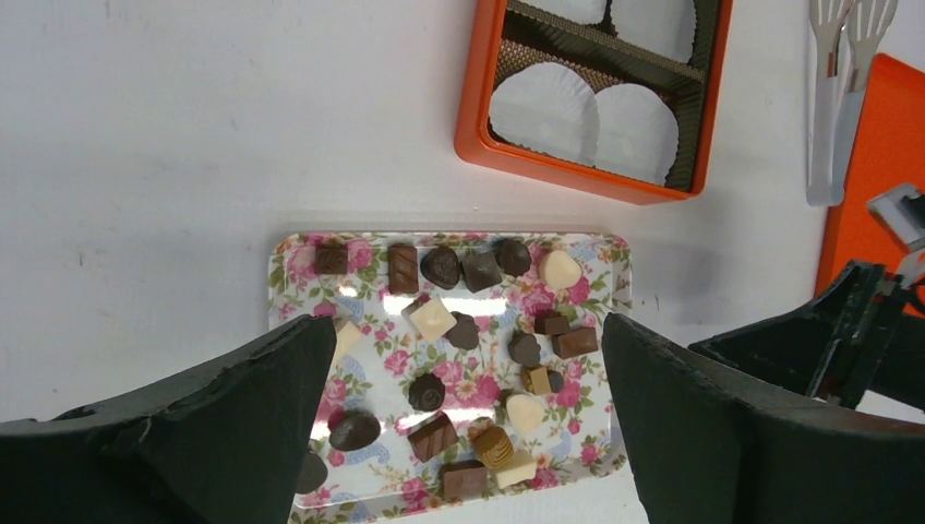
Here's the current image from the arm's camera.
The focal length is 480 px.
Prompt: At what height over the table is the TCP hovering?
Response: The drop is 21.9cm.

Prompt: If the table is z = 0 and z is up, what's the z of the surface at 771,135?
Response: Its height is 0.0cm.

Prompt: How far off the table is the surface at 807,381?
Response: It's 15.4cm up.

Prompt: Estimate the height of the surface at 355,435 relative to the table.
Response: It's 1.5cm up.

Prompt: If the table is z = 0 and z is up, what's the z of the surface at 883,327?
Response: Its height is 17.7cm.

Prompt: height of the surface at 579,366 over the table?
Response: Its height is 0.0cm.

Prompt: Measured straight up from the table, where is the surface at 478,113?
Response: It's 4.6cm up.

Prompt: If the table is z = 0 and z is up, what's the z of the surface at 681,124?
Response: Its height is 2.4cm.

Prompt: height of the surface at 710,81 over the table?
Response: It's 4.8cm up.

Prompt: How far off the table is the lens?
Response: The camera is at 36.0cm.

